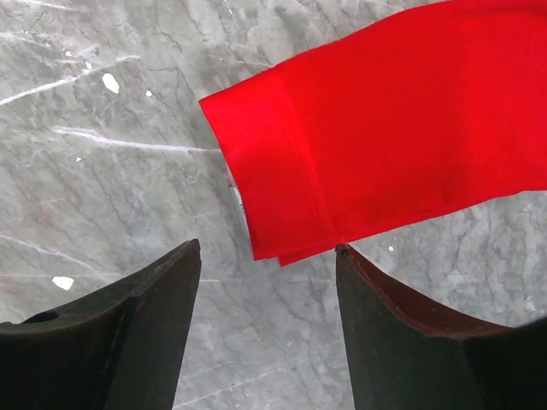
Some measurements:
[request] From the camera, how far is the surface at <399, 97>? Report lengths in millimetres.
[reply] about 160mm
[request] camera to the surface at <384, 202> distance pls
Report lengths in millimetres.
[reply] about 178mm
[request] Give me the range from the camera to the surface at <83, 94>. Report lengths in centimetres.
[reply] about 15.7cm
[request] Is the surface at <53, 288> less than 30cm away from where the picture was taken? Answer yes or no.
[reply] yes
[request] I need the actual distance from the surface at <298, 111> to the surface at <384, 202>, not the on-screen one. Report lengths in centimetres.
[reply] about 6.2cm
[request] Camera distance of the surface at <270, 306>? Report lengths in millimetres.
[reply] about 225mm
